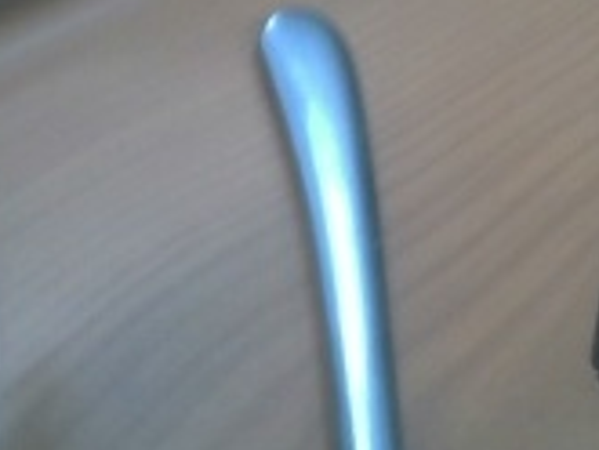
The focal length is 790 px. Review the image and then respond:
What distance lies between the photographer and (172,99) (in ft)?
0.502

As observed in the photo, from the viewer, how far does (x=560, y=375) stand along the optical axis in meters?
0.150

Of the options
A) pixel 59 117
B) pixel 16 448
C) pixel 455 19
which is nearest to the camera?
pixel 16 448

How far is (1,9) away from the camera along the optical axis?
5.79 inches

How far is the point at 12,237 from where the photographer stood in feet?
0.446

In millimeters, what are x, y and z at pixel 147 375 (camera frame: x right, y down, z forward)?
(-26, 26, 133)

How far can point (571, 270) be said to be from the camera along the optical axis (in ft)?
0.520

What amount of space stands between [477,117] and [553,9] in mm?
37

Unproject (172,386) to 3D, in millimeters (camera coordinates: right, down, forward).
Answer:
(-22, 27, 133)

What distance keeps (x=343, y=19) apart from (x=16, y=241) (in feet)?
0.271

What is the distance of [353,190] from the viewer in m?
0.153

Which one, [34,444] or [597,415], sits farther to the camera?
[597,415]

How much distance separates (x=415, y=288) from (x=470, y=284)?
0.011 m

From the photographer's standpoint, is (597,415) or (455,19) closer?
(597,415)

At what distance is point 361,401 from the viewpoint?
5.45 inches

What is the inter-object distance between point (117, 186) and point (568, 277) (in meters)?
0.088

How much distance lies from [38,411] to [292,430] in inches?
1.67

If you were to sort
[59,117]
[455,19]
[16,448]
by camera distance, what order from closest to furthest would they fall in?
[16,448], [59,117], [455,19]

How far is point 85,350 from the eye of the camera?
0.433 feet

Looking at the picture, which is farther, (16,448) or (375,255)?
(375,255)

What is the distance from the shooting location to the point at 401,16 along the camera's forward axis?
173 millimetres

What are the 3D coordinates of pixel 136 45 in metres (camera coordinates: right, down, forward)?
(-0.033, -0.036, 0.155)
